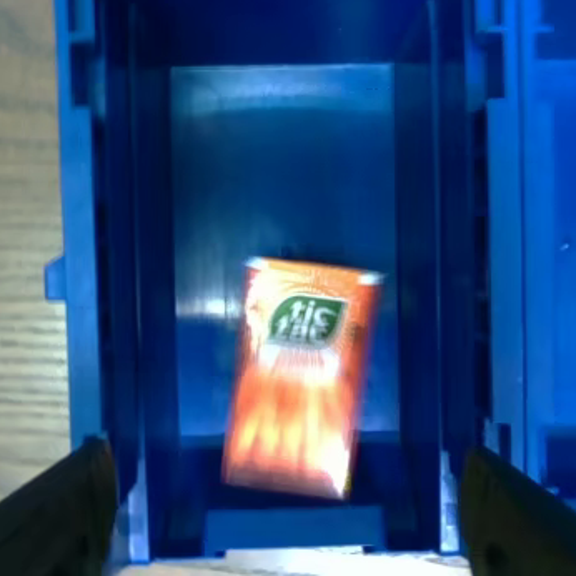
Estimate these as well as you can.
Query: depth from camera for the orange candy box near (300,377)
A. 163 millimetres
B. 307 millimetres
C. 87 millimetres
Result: A.
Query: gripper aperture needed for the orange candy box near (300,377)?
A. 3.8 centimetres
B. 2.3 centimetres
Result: A.
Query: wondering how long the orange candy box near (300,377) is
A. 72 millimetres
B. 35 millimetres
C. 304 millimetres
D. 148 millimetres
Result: A.
